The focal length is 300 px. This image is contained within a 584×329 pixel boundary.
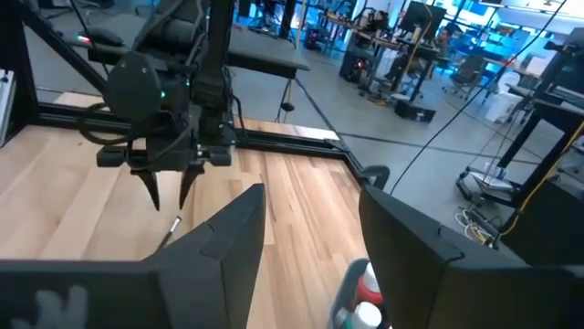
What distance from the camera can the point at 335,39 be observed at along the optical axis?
18.360ft

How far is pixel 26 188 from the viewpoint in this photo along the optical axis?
455mm

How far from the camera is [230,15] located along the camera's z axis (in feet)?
1.88

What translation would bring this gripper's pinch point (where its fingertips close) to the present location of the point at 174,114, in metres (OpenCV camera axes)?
(-0.162, -0.086, 0.278)

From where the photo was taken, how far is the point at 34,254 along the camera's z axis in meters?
0.37

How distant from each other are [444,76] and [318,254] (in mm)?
5527

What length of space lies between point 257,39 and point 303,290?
1.04 meters

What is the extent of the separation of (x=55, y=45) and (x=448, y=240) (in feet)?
2.27

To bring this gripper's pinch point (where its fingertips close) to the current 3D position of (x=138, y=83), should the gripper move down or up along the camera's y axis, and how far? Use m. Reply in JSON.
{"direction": "up", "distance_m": 0.109}

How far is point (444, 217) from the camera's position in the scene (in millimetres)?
2261

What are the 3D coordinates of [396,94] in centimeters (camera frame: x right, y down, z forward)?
(161.6, -108.0, 445.7)

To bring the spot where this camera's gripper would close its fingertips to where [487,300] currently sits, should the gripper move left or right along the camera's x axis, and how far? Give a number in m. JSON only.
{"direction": "right", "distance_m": 0.021}

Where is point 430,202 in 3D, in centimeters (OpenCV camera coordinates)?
(115.0, 29.8, 240.6)

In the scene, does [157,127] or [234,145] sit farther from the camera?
[234,145]

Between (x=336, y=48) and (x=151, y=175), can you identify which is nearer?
(x=151, y=175)

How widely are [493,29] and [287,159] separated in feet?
16.14

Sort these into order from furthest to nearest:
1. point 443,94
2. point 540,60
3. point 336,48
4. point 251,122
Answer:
point 336,48 > point 443,94 > point 540,60 > point 251,122

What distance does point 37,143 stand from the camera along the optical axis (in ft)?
1.81

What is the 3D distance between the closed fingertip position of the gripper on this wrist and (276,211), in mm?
462

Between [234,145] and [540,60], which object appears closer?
[234,145]

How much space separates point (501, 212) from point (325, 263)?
104.16 inches

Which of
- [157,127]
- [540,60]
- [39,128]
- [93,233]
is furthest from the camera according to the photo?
[540,60]

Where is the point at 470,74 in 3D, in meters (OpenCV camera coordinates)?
(2.774, -1.403, 4.491)

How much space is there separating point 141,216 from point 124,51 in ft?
2.23

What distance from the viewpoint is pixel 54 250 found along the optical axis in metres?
0.38

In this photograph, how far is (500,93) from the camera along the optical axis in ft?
15.22

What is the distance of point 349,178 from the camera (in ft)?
2.42
